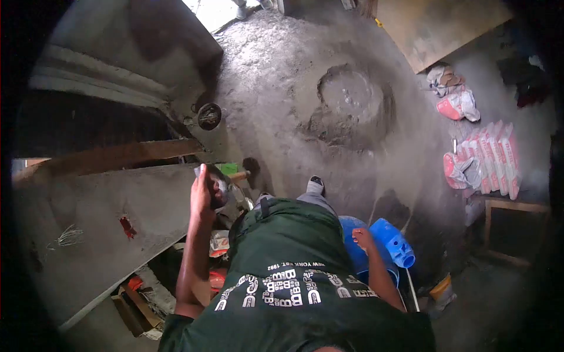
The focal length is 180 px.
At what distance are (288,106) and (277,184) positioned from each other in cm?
62.9

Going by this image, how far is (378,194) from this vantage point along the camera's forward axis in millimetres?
1365

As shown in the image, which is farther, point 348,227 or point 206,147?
point 206,147

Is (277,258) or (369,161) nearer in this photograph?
(277,258)

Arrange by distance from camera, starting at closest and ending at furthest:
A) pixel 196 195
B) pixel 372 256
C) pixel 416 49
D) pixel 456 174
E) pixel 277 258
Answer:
pixel 277 258 → pixel 196 195 → pixel 372 256 → pixel 416 49 → pixel 456 174

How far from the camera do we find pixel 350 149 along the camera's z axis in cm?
129.1

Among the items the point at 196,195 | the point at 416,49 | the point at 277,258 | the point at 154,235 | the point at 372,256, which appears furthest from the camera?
the point at 416,49

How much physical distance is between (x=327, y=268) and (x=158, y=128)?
5.199ft

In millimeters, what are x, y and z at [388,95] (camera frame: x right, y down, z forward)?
(819, -664, 1192)

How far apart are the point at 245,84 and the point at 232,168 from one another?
72.5cm

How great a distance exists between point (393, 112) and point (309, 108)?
0.698m

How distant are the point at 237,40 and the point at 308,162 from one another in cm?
130.4

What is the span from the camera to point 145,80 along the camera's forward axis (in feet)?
3.286

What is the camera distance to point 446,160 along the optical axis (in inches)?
46.65

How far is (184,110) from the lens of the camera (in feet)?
4.361

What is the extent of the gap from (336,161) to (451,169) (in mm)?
1149

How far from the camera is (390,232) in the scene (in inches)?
43.49

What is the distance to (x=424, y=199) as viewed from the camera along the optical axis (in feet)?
4.181

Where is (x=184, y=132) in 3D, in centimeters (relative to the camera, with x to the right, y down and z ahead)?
(-90.9, -39.0, 136.2)

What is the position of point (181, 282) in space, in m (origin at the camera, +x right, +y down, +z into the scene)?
(-0.249, 0.248, 0.311)

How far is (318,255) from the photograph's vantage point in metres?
0.333

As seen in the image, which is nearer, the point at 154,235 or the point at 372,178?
the point at 154,235

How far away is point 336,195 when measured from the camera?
140.2 centimetres
